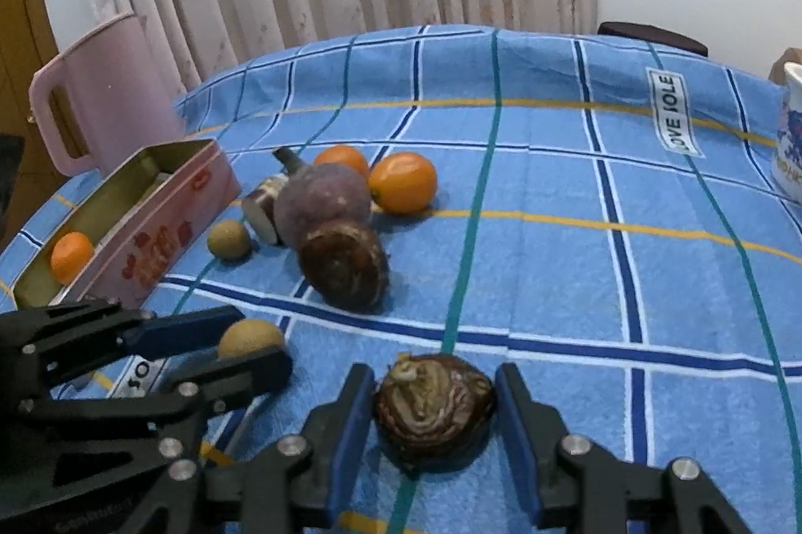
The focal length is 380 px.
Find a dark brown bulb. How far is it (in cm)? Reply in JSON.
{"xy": [435, 407], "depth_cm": 10.6}
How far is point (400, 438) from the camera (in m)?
0.106
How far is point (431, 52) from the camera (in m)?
0.311
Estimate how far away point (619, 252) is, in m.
0.168
